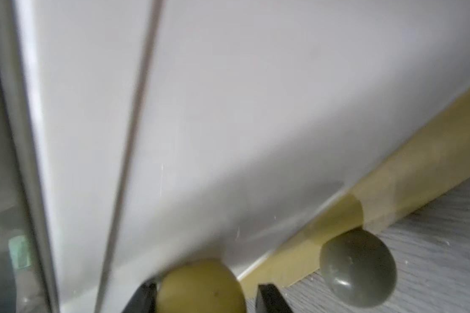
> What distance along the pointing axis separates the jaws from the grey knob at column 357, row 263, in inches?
approx. 0.5 in
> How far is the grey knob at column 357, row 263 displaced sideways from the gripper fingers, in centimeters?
5.4 cm to the right
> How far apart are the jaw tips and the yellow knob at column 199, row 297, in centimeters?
approx. 1.9 cm
